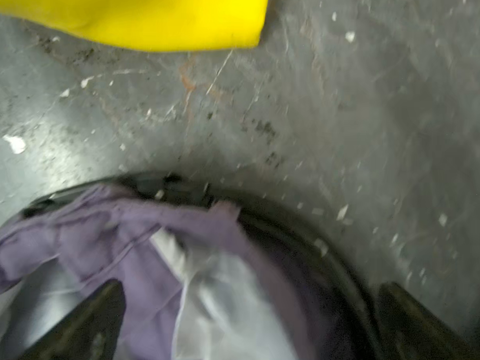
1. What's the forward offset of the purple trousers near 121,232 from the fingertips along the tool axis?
approx. 1.1in
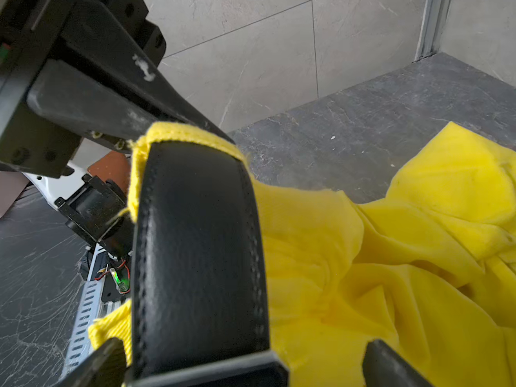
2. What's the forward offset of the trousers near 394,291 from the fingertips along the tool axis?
approx. 5.2in
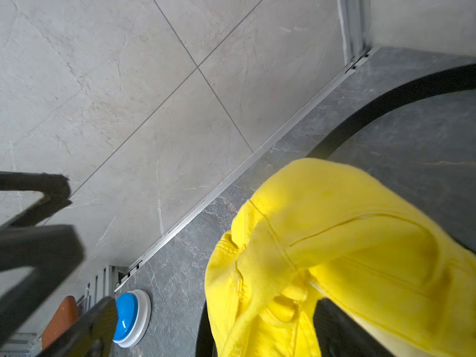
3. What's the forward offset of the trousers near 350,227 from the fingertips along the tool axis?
approx. 2.3in
